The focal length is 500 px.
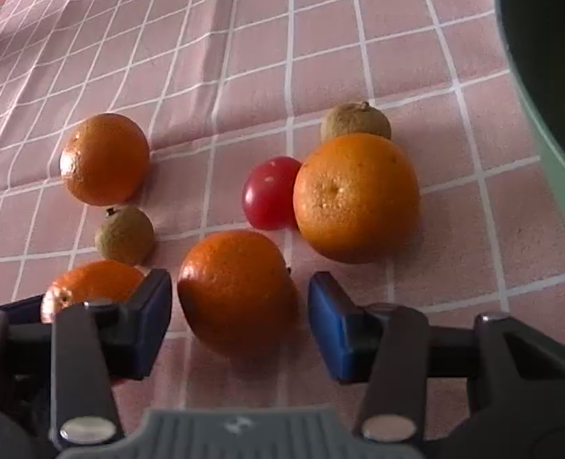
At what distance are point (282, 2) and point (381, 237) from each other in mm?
188

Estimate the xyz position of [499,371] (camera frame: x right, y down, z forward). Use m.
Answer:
(0.033, 0.023, 0.072)

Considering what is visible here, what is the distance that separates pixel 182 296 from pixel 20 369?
0.236ft

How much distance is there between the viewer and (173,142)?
25.2cm

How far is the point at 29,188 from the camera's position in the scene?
0.28m

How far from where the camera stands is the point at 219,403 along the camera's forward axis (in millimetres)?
175

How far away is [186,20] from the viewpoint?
31.3 centimetres

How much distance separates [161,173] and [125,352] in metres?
0.16

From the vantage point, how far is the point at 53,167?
0.28 meters

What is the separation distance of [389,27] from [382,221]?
0.13 m

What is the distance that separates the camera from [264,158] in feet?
0.74

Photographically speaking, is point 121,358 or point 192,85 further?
point 192,85

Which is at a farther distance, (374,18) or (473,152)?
(374,18)

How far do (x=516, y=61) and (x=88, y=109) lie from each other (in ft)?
0.88

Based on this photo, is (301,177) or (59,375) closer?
(59,375)

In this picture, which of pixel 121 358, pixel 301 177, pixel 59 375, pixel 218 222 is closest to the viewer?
pixel 59 375

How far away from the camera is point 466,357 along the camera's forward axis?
87 millimetres

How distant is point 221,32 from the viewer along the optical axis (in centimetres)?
28.5

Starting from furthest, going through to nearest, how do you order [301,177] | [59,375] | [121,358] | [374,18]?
[374,18] > [301,177] > [121,358] > [59,375]

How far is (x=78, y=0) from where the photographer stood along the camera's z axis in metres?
0.41

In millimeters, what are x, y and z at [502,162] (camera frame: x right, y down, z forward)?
(82, -23, 176)

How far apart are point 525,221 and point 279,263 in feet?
0.28

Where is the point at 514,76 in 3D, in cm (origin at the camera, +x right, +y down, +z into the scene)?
(5.1, -3.1, 9.9)
